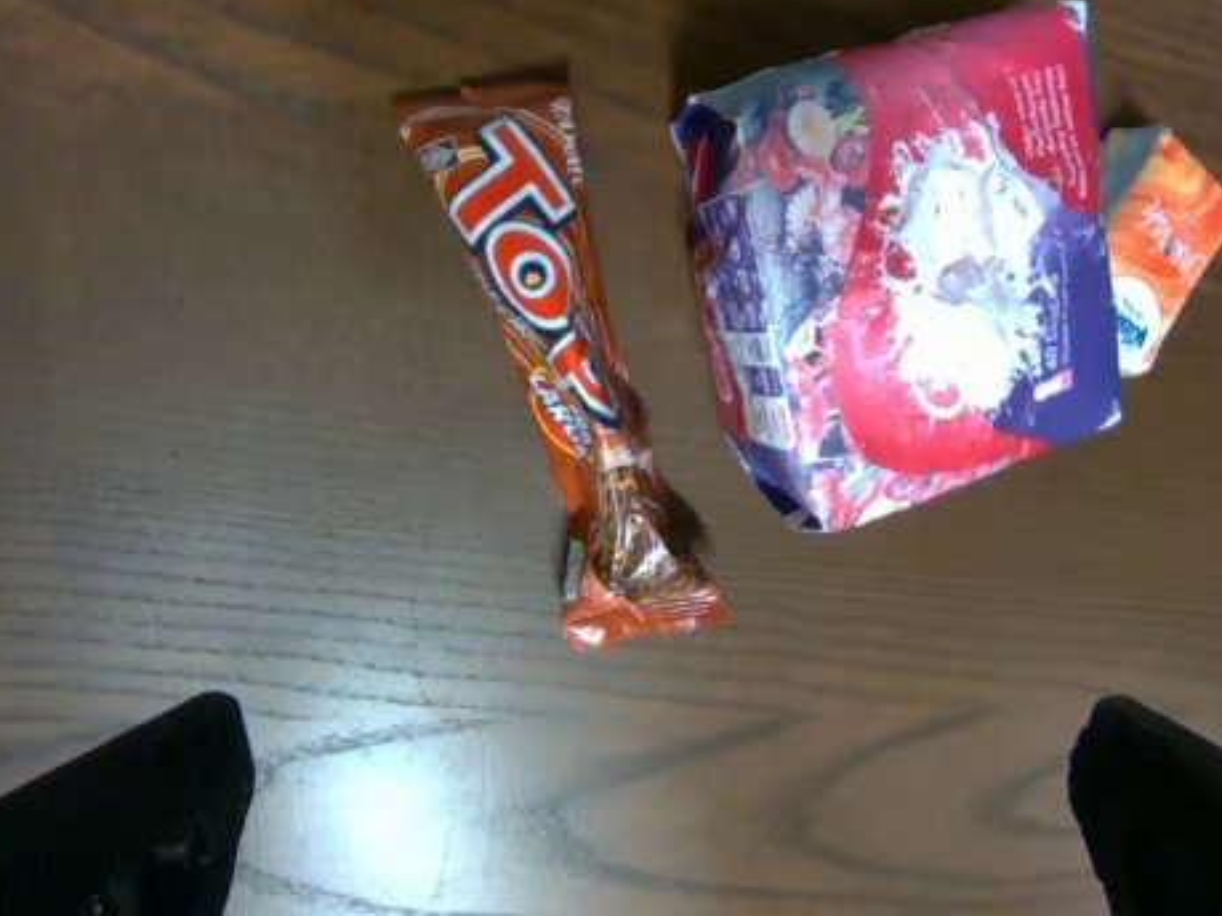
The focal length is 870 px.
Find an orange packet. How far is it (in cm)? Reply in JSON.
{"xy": [488, 134], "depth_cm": 23.4}
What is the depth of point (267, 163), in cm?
23.9
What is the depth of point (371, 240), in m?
0.25
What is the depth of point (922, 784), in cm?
35.1
